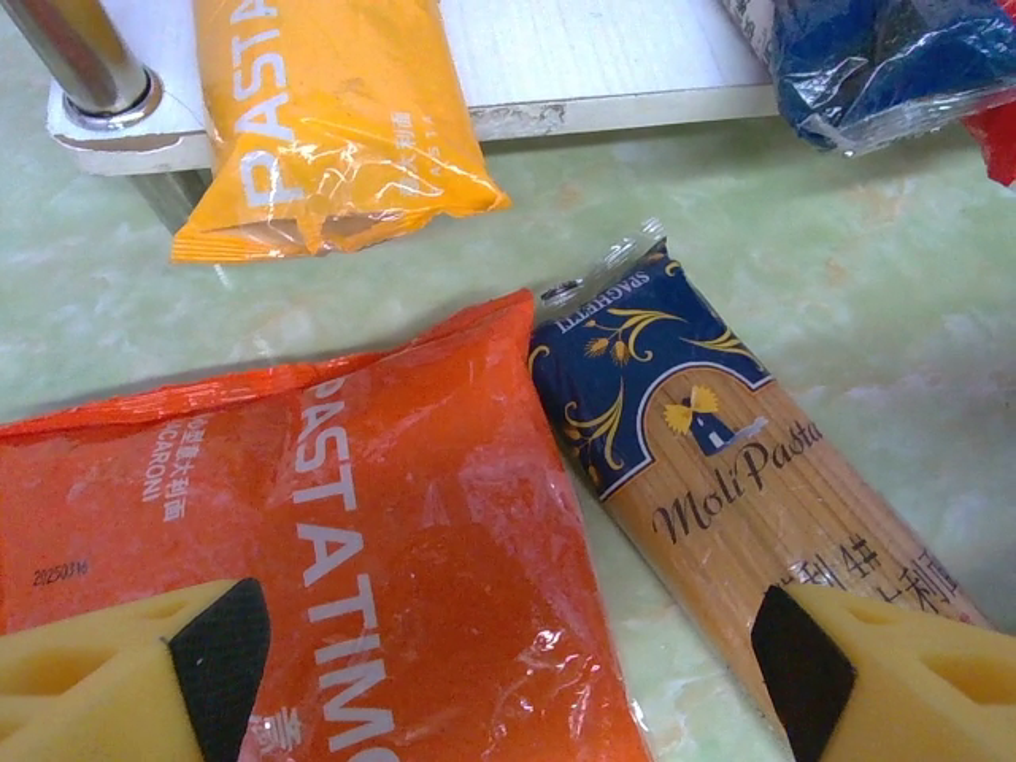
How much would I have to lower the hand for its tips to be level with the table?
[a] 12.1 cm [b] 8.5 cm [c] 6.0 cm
[a] 12.1 cm
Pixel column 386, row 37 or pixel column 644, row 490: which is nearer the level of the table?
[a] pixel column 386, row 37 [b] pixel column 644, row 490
[b] pixel column 644, row 490
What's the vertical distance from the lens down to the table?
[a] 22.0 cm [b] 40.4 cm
[a] 22.0 cm
